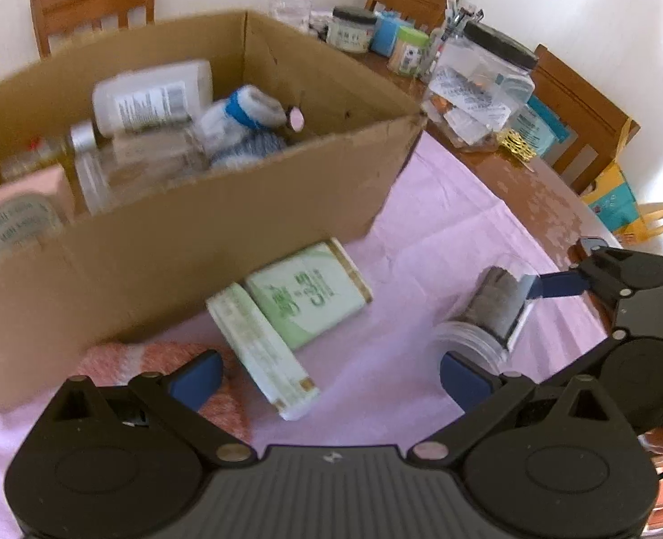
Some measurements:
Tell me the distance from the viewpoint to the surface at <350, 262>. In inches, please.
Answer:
7.8 in
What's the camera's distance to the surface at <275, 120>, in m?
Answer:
0.232 m
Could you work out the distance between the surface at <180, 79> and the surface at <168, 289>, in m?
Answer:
0.149 m
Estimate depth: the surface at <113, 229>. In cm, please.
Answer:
9.0 cm
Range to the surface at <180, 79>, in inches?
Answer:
7.2 in
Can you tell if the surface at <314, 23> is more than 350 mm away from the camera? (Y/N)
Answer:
Y
